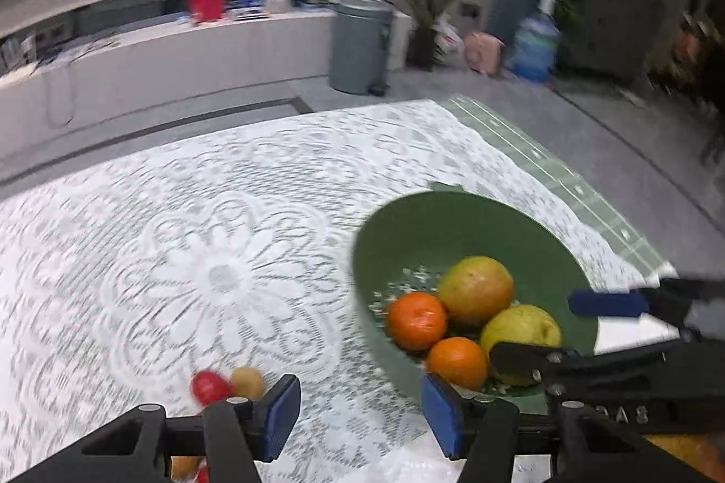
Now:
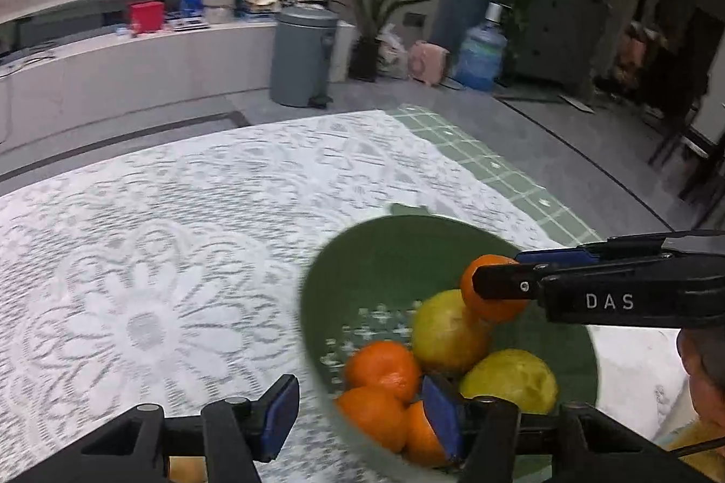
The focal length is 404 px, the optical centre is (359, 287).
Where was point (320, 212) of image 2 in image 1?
[374, 190]
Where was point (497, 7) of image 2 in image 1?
[550, 0]
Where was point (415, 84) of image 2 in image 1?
[472, 74]
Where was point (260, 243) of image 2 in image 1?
[322, 213]
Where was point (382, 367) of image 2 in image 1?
[415, 313]
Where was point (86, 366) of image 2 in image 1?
[168, 306]
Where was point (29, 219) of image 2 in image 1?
[113, 189]
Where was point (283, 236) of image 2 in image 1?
[342, 208]
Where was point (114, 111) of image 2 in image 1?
[178, 95]
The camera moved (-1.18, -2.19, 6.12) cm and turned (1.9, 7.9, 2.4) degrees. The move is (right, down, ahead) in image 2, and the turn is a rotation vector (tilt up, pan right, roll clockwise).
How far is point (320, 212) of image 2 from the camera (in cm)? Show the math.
Same point in image 1: (374, 190)
Lens distortion: small
Without the rotation = (374, 190) rotated by (-1.9, -7.9, -2.4) degrees = (314, 204)
Disparity in y = 204 - 212 = -8 px, too small to triangulate
Depth: about 40.6 cm
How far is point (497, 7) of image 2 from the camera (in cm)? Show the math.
Same point in image 1: (550, 0)
Lens distortion: too large to triangulate
Depth: about 192.7 cm
